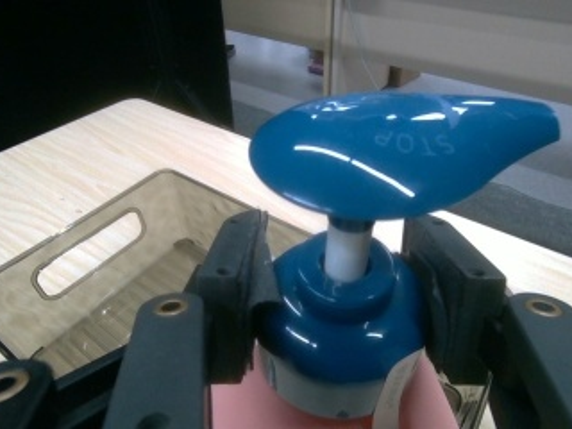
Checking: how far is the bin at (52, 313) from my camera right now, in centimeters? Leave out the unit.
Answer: 26.9
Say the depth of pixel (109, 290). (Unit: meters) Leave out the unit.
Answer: 0.302
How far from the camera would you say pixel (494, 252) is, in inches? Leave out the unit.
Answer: 13.1
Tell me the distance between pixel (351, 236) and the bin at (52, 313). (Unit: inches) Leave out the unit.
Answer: 10.6
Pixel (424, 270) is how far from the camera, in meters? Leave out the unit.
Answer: 0.086
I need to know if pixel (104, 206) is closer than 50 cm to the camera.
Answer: yes
